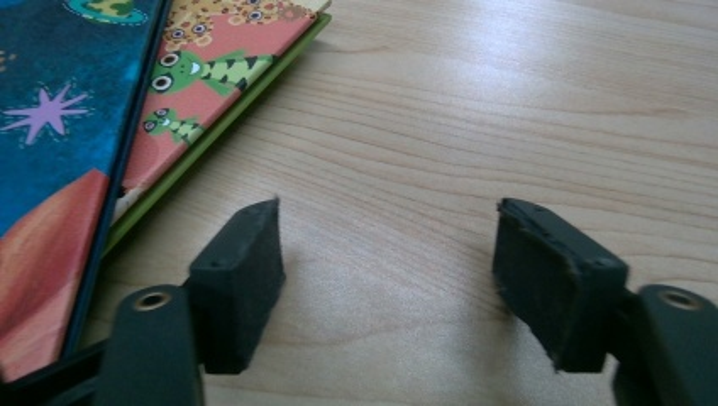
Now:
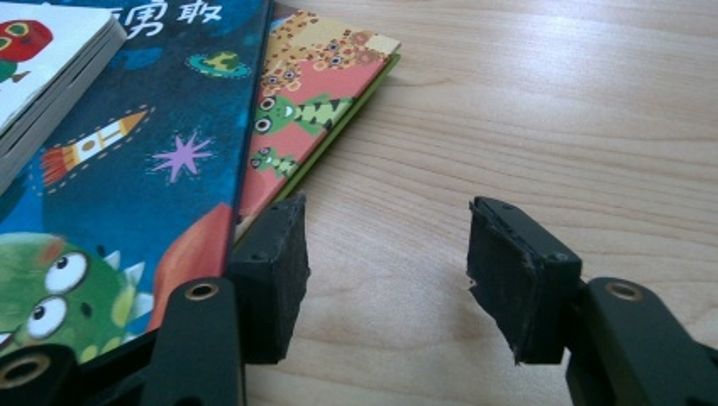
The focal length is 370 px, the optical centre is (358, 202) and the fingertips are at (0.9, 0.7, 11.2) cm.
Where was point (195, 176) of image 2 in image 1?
[61, 137]
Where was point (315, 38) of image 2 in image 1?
out of view
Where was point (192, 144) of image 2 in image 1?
[61, 99]
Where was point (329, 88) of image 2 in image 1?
[245, 45]
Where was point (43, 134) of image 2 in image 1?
out of view
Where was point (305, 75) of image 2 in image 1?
[218, 29]
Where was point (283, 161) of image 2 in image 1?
[184, 124]
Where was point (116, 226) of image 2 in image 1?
out of view
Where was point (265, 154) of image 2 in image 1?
[161, 116]
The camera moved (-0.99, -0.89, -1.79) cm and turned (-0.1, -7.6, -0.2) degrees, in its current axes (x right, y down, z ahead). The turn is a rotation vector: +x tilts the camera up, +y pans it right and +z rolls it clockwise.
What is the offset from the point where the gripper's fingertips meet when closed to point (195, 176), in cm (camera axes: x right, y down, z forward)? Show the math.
Match in image 1: (61, 137)
Lens distortion: small
Corrected for the turn = (61, 137) rotated by (0.1, 7.6, 0.2) degrees = (134, 141)
Disparity in x = 134 − 195 = -61 px
Pixels from centre = 134 − 358 = -224 px
Depth = (focal length × move right − pixels from centre × move ahead) / disparity = (370 × (-0.99) − (-224) × (-1.79)) / (-61) = (-366.3 − 400.96) / (-61) = -767.26 / (-61) = 12.6 cm
Right of the camera = (x − centre x) × depth / focal length = (195 − 358) × 12.6 / 370 = -5.6 cm
Down from the camera = (y − centre y) × depth / focal length = (176 − 202) × 12.6 / 370 = -0.9 cm
From the fingertips = (right, down, depth) − fingertips = (-5.6, -0.9, 12.6) − (0.9, 0.7, 11.2) = (-6.5, -1.6, 1.4) cm
Is that point where the fingertips would close? no
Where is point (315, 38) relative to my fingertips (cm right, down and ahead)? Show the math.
Match in image 1: out of view, so can't triangulate
Depth by eye ≈ 16.5 cm
Right of the camera = (x − centre x) × depth / focal length = (315 − 358) × 16.5 / 370 = -1.9 cm
Down from the camera = (y − centre y) × depth / focal length = (38 − 202) × 16.5 / 370 = -7.3 cm
From the fingertips = (right, down, depth) − fingertips = (-1.9, -7.3, 16.5) − (0.9, 0.7, 11.2) = (-2.8, -8.0, 5.3) cm
Is that point where the fingertips would close? no
